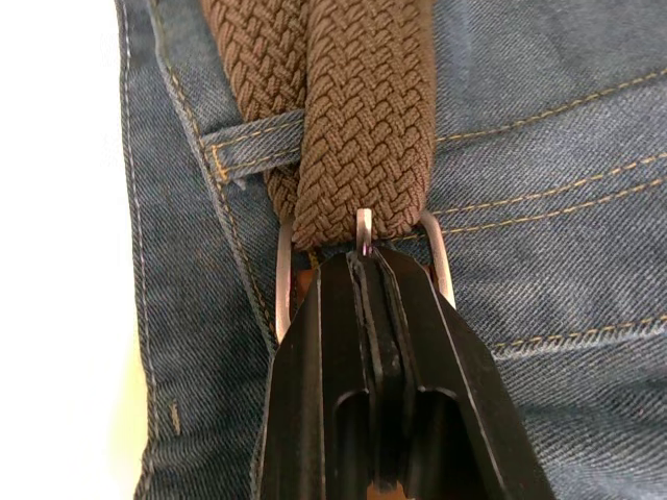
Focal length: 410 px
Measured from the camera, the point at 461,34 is 5.0 in away.
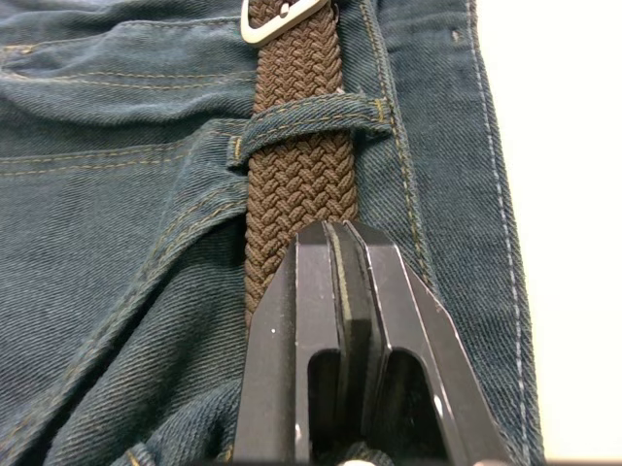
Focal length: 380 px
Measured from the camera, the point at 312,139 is 4.2 in away.
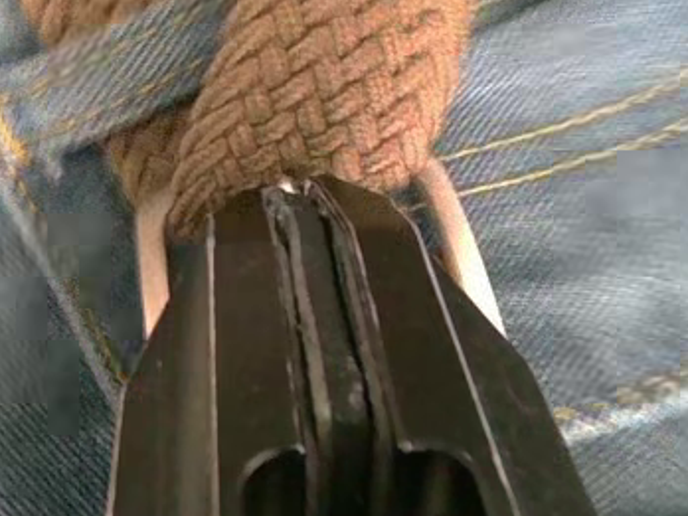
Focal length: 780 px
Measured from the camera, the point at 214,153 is 3.5 in away.
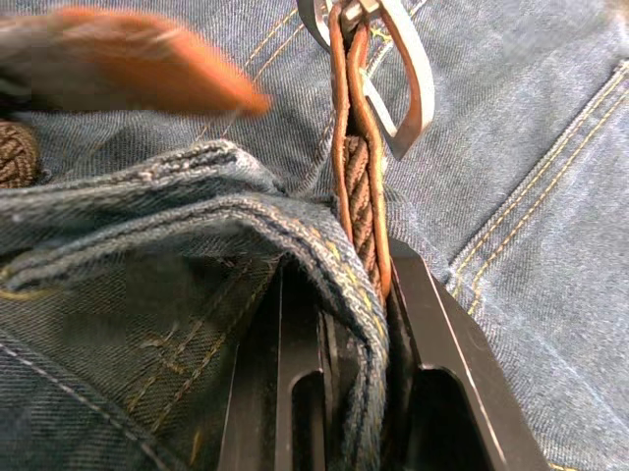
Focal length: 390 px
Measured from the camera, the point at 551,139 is 5.9 in away.
